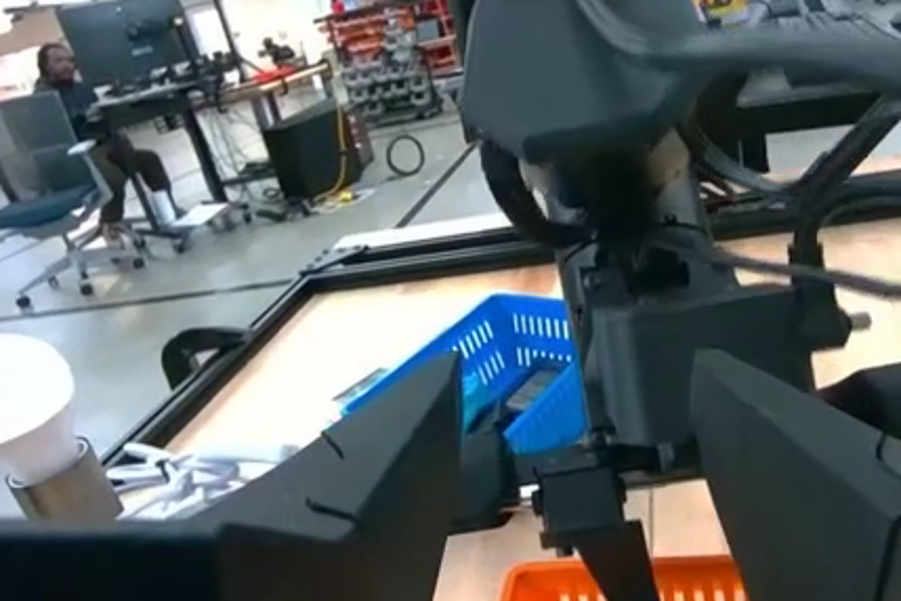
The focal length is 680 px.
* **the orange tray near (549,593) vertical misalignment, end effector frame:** down by 14.7 cm
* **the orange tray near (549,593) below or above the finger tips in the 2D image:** below
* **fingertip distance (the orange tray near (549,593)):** 17.5 cm
